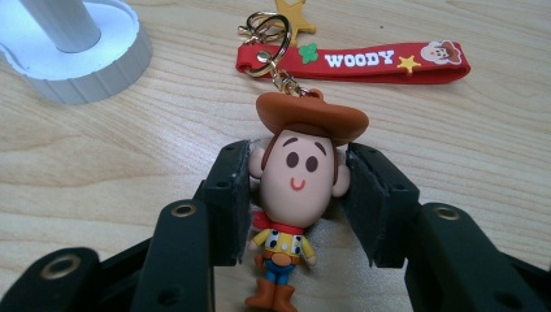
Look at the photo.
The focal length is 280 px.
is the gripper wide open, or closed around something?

closed around something

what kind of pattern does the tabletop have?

light wood grain

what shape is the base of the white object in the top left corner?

it's round, like a thick disc.

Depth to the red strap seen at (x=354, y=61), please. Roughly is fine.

0.14 m

